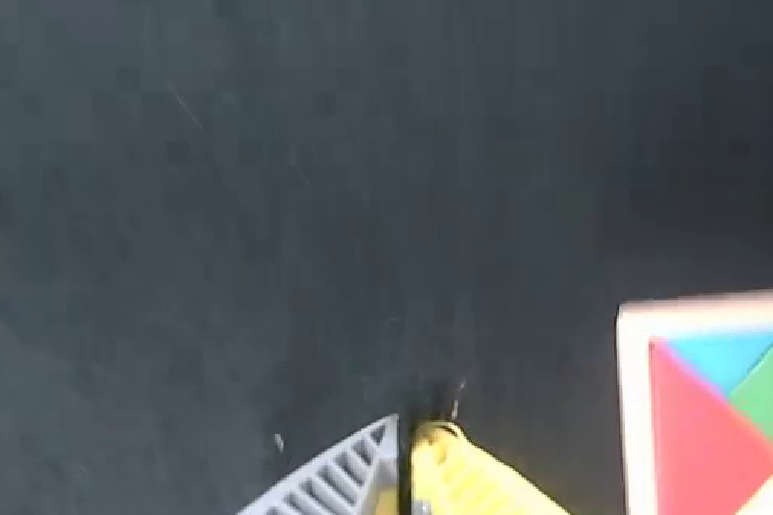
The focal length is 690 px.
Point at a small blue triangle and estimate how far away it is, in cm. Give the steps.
Position in the image: (721, 358)
Endpoints: (724, 332), (729, 391)
Size in the image = √((729 - 724)² + (391 - 332)²) = 59 px
Actual size ≈ 2.3 cm
Distance = focal length × actual size / size in the image = 690 × 2.3 / 59 = 26.9 cm
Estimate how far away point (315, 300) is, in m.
0.28
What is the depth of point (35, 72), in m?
0.28
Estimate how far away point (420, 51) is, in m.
0.27
